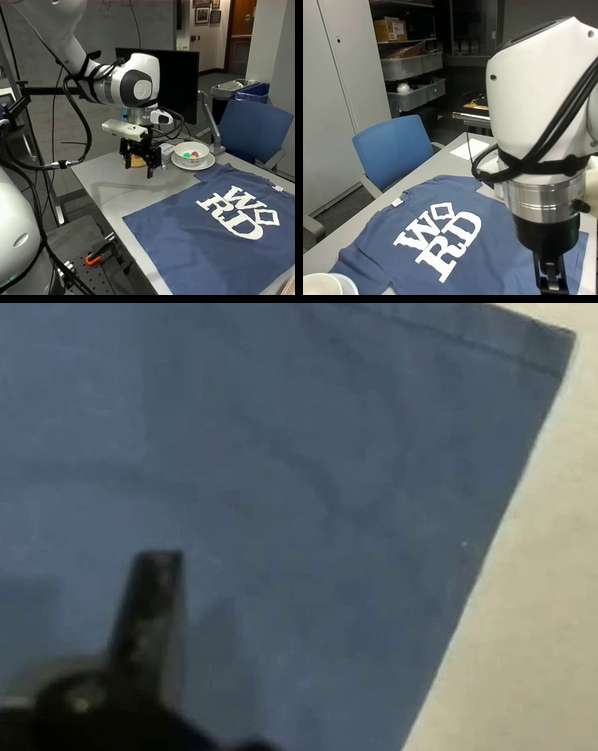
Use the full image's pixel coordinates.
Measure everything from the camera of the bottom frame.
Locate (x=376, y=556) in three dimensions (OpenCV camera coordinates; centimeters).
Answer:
(2.8, 1.0, 39.7)

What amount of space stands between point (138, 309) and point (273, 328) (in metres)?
0.049

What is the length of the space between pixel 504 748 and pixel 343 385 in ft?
0.493

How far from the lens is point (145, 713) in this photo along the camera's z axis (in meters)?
0.113

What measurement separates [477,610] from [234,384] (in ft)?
0.403

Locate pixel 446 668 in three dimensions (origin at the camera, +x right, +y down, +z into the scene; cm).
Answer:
(5.5, 5.2, 40.7)

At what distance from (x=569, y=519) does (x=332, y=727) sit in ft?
0.383

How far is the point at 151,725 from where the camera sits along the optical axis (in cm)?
11.1

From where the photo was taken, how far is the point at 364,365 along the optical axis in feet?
1.260

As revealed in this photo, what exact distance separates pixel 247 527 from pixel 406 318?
3.74 inches

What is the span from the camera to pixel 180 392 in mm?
383

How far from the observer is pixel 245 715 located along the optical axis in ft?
1.334

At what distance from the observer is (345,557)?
397 mm

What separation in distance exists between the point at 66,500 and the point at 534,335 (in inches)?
7.07

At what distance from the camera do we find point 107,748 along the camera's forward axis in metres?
0.107

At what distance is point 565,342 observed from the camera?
0.386 m

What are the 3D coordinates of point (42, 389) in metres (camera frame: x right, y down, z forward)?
(-0.092, -0.050, 0.381)

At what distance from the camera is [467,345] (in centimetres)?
38.4
